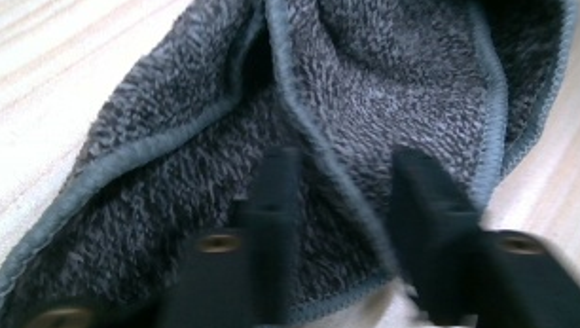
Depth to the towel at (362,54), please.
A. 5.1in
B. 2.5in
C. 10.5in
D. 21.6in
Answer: A. 5.1in
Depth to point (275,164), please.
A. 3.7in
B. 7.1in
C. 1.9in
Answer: A. 3.7in
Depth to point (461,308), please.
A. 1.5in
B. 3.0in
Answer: B. 3.0in
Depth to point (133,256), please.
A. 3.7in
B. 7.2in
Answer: A. 3.7in
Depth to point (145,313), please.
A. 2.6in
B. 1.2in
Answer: A. 2.6in
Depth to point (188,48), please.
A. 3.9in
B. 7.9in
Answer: A. 3.9in
